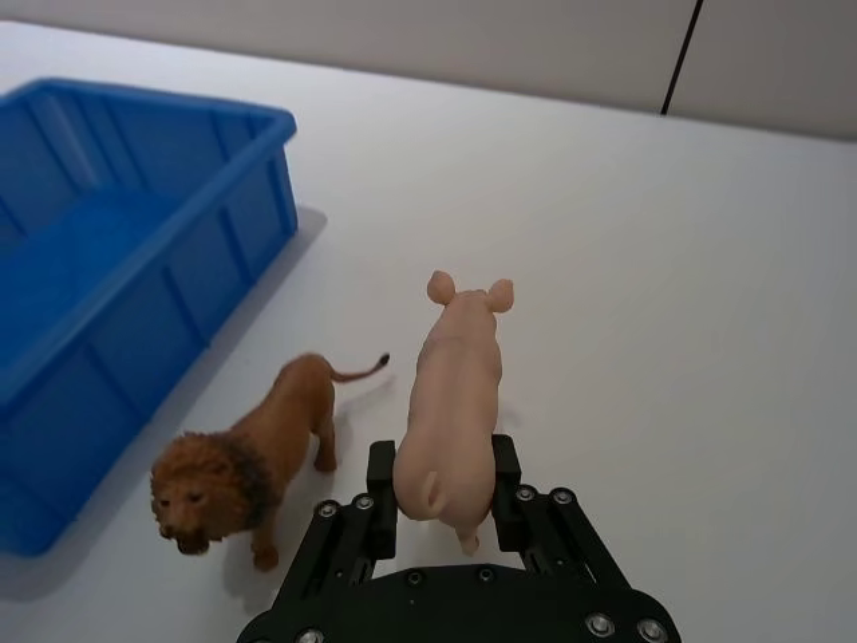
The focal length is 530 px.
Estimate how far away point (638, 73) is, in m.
0.435
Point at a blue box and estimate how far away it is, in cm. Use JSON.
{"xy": [202, 256], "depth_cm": 24.5}
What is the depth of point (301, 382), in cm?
19.3
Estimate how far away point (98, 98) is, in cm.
31.3
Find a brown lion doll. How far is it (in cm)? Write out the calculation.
Pixel: (256, 454)
Opposite edges: (190, 554), (313, 354)
Apparent size = sqrt((313 - 190)**2 + (554 - 354)**2) = 235 px
Real size ~ 7.9 cm
Depth = focal length * real size / apparent size = 530 * 7.9 / 235 = 17.8 cm
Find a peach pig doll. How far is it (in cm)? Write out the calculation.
Pixel: (453, 397)
Opposite edges: (409, 406), (497, 418)
Apparent size = sqrt((497 - 409)**2 + (418 - 406)**2) = 89 px
Real size ~ 2.8 cm
Depth = focal length * real size / apparent size = 530 * 2.8 / 89 = 16.7 cm
